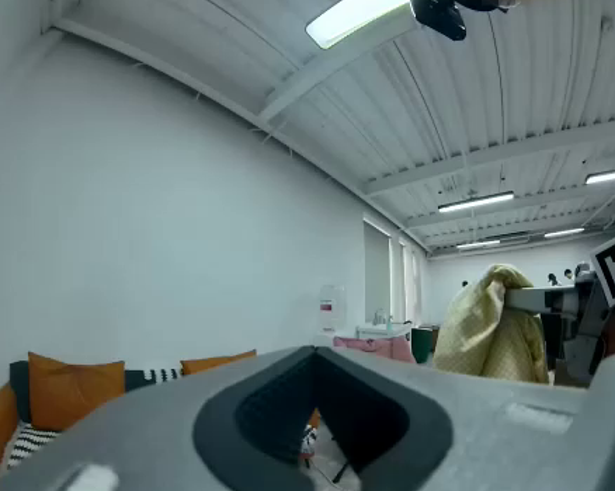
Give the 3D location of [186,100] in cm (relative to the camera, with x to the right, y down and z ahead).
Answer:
(-97.7, -116.5, 136.7)

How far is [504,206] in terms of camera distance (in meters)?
2.849

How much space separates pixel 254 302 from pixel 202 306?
1.368 feet

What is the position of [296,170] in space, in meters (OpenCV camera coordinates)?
(-0.113, -0.806, 2.192)

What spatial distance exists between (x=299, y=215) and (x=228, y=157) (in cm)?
87.9

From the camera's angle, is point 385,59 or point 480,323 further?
point 385,59

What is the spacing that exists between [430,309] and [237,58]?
535.7cm

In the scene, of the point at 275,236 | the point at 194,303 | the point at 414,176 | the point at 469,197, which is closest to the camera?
the point at 194,303

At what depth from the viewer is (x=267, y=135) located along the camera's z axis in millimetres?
1954

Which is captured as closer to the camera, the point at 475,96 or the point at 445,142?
the point at 475,96

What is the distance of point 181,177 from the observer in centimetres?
132.6

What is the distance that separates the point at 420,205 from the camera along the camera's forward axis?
342.6 centimetres

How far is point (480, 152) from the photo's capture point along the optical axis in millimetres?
1885

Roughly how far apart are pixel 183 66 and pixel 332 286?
87.44 inches

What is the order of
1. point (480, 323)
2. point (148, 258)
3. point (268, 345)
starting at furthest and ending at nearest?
point (268, 345) → point (148, 258) → point (480, 323)

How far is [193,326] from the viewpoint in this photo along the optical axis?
49.39 inches

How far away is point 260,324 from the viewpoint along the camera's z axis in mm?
1627

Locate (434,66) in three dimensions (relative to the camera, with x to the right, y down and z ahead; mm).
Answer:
(967, -1364, 1175)

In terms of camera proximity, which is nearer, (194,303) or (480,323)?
(480,323)

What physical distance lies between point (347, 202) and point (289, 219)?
1.143 m

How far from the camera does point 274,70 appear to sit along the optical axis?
1.382m

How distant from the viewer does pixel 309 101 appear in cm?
166.2

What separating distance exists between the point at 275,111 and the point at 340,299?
5.734 ft
